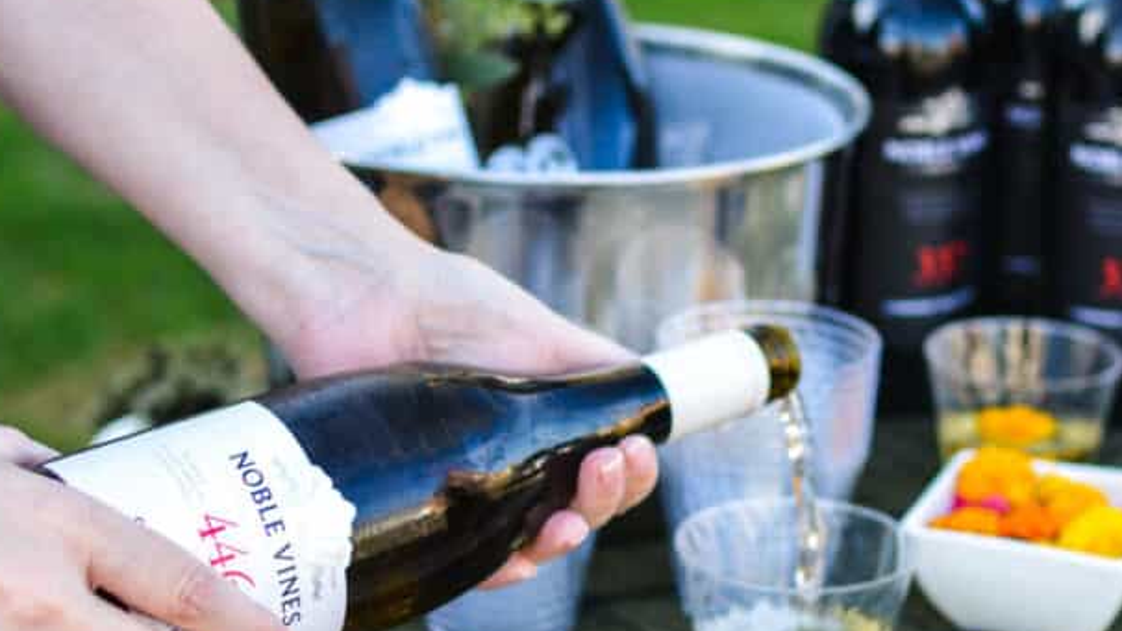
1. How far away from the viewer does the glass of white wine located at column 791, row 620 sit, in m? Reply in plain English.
1.140 m from the camera.
